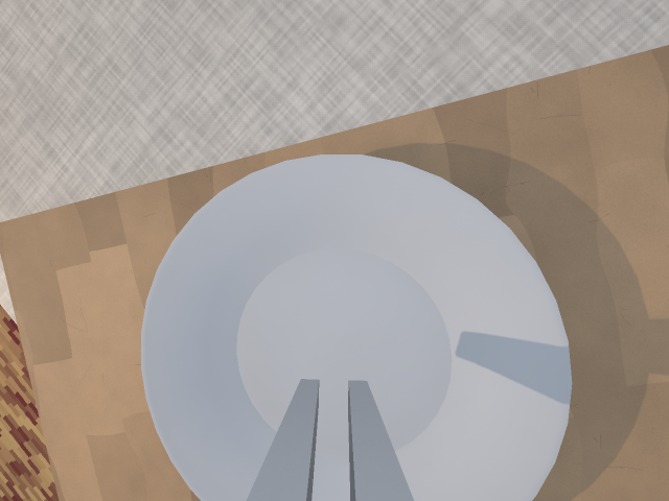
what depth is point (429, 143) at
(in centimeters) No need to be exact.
15 centimeters or so.

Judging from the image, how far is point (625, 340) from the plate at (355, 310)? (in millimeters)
Looks like 126 millimeters.

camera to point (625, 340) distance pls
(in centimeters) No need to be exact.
About 15 centimeters from the camera.

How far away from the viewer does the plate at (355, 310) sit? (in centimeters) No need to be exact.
The plate at (355, 310) sits about 16 centimeters away.

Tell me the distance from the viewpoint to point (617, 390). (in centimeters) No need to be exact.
Around 15 centimeters.

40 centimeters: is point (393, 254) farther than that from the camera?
no

